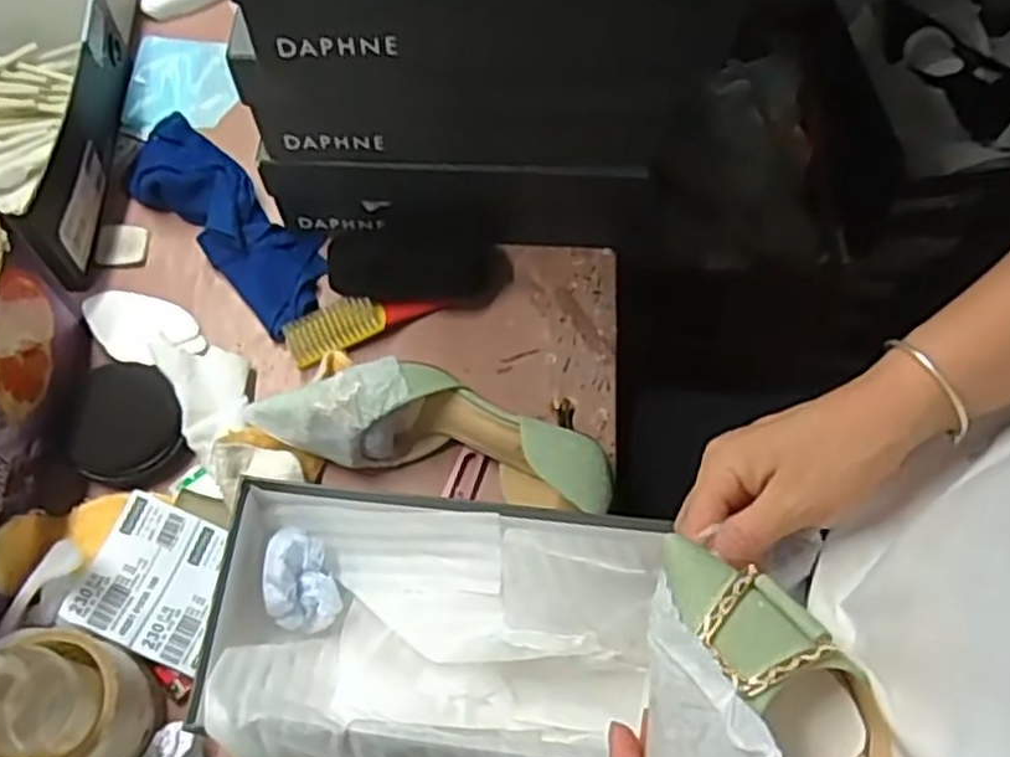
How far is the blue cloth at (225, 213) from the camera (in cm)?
70.8
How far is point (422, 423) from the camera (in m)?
0.574
